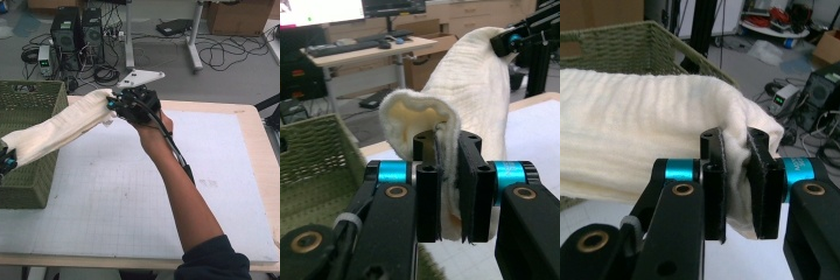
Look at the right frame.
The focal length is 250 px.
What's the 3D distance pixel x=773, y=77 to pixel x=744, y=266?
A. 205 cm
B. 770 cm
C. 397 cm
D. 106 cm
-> A
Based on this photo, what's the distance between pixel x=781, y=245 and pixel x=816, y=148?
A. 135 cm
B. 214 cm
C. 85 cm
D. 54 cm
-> A
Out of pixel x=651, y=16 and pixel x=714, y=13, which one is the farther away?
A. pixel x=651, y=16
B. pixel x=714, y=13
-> A
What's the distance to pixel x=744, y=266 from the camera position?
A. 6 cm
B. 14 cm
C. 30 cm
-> C
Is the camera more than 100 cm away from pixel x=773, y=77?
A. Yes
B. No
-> A
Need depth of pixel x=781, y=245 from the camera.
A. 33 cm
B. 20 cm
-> A
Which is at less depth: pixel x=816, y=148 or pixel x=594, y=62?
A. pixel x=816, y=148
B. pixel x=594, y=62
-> B
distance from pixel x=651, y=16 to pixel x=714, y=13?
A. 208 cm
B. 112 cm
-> B
